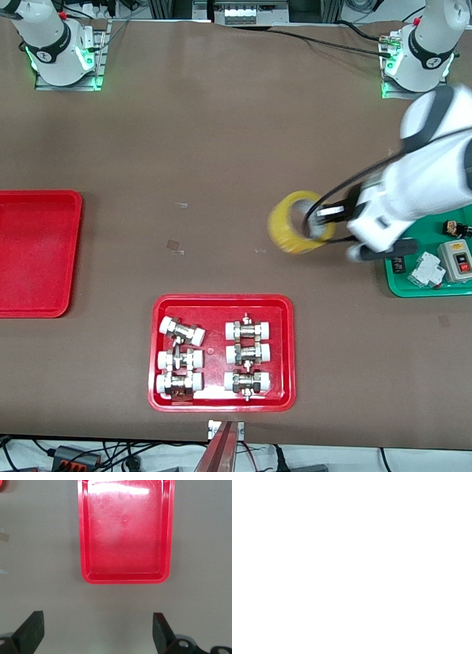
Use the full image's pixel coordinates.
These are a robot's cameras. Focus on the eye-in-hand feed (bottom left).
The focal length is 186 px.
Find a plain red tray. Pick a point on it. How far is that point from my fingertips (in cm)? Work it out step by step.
Where the fingertips would meet: pixel (100, 616), depth: about 16.4 cm
Plain red tray: pixel (125, 524), depth: about 55.2 cm
Forward = object depth - fingertip depth = 55.2 - 16.4 = 38.8 cm
Right of the fingertips: about 4.9 cm
Down from the fingertips: about -13.1 cm
Total distance = sqrt(forward^2 + right^2 + down^2) = sqrt(38.8^2 + 4.9^2 + (-13.1)^2) = 41.2 cm
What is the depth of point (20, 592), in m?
0.61
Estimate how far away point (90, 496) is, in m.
0.54
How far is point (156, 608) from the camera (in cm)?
61.3
